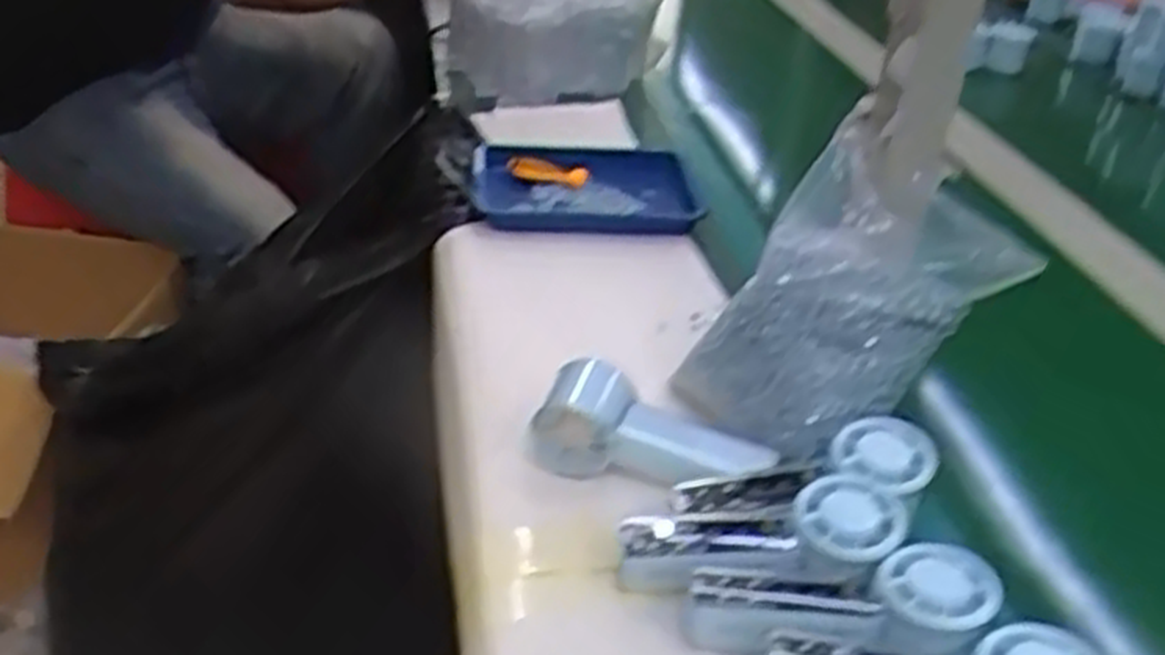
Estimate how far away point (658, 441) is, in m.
0.647
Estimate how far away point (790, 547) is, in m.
0.576
